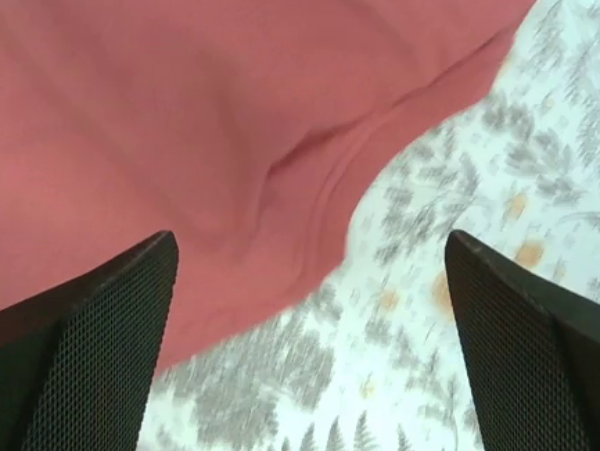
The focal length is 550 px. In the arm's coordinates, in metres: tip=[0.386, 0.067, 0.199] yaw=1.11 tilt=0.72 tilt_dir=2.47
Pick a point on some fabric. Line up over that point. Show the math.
Fabric: at (140, 33)
Where the gripper would land: (258, 150)
Error right in the picture: about -0.065 m
Error up in the picture: about 0.068 m
Picture right, in the arm's axes = (cos(yaw), sin(yaw)) = (cos(1.11), sin(1.11)) = (0.445, 0.896)
Picture up, in the arm's axes = (-sin(yaw), cos(yaw)) = (-0.896, 0.445)
Move = error right * picture right + error up * picture up = -0.065 * (0.445, 0.896) + 0.068 * (-0.896, 0.445) = (-0.090, -0.028) m
Goal = tip + move = (0.386, 0.067) + (-0.090, -0.028) = (0.296, 0.039) m
Length of the move = sqrt((-0.090)^2 + (-0.028)^2) = 0.094 m
Lined up before moving (within 0.02 m)? 0.094 >= 0.02, so no
